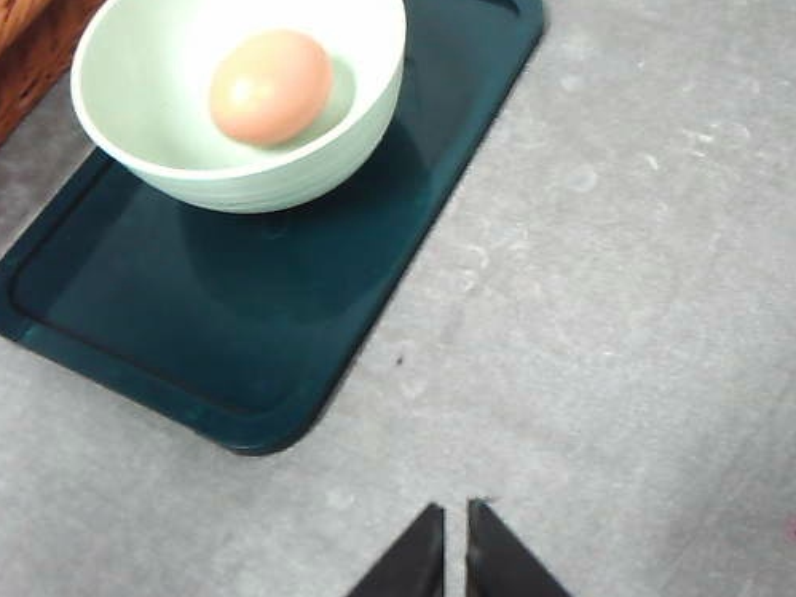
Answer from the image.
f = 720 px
**Before I do anything, I need to know how wide the egg at (271, 83) is. [inches]**
2.2 inches.

**how far away is the tray at (225, 321) from the camera in this shot
[inches]**
11.8 inches.

**Need depth of the egg at (271, 83) from the camera. [inches]**
11.8 inches.

